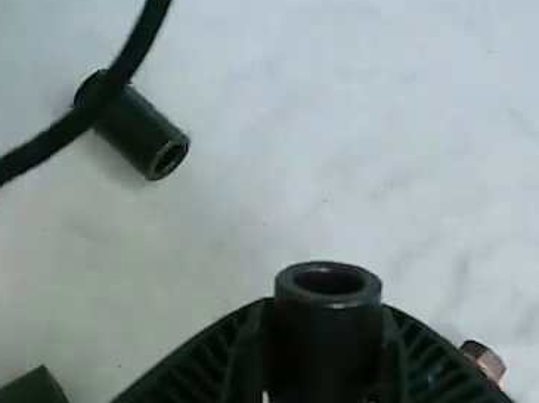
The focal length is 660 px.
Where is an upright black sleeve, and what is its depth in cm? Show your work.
Position in the image: (322, 366)
Edges: (266, 363), (379, 379)
Apparent span = √((379 - 266)² + (379 - 363)²) = 114 px
Physical span ≈ 2.2 cm
Depth = focal length × physical span / apparent span = 660 × 2.2 / 114 = 12.7 cm
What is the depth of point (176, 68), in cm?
23.6
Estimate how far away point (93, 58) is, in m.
0.232
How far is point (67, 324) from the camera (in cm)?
19.4
